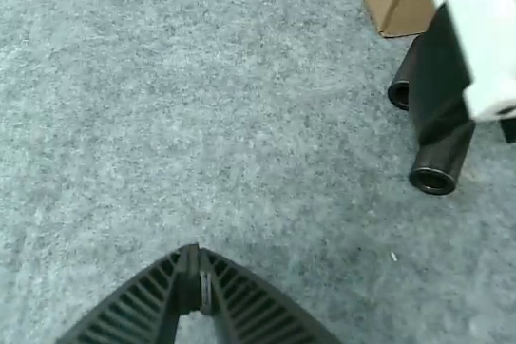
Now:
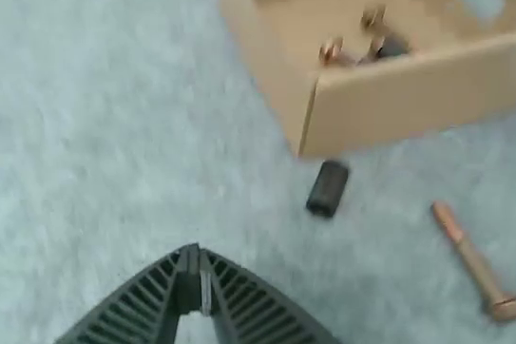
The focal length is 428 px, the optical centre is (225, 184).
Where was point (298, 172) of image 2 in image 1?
[379, 50]
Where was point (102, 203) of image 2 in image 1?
[125, 68]
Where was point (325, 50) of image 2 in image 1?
out of view
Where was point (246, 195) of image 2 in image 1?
[309, 72]
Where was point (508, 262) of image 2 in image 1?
out of view
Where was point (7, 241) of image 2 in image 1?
[8, 104]
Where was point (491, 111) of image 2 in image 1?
out of view
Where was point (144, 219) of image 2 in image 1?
[178, 91]
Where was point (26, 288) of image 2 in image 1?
[30, 162]
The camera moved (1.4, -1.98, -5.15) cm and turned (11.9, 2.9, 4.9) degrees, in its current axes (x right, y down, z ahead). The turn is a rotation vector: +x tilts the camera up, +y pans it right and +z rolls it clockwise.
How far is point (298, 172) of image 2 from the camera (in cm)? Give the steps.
Same point in image 1: (379, 50)
Lens distortion: small
With the camera's turn undone = (379, 50) rotated by (-11.9, -2.9, -4.9) degrees = (341, 133)
Disparity in x = 341 - 298 = 43 px
Pixels from centre = 341 - 225 = 116 px
Depth = (focal length × move right - pixels from centre × move ahead) / disparity = (428 × 1.4 - 116 × (-5.15)) / 43 = (599.2 - (-597.4)) / 43 = 1196.6 / 43 = 27.8 cm
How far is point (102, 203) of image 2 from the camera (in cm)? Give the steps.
Same point in image 1: (125, 68)
Lens distortion: small
With the camera's turn undone = (125, 68) rotated by (-11.9, -2.9, -4.9) degrees = (100, 168)
Disparity in y = 168 - 203 = -35 px
Pixels from centre = 168 - 184 = -16 px
Depth = (focal length × move down - pixels from centre × move ahead) / disparity = (428 × (-1.98) - (-16) × (-5.15)) / (-35) = (-847.44 - 82.4) / (-35) = -929.84 / (-35) = 26.6 cm
